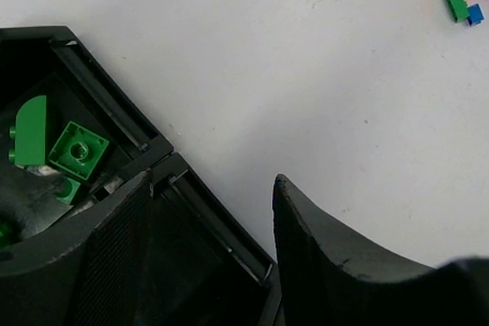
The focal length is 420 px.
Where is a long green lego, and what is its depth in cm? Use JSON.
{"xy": [30, 129], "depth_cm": 27.7}
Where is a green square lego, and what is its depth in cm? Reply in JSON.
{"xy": [77, 150], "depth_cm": 29.4}
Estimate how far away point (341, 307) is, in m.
0.060
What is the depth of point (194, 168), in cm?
32.7
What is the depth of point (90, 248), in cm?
8.6
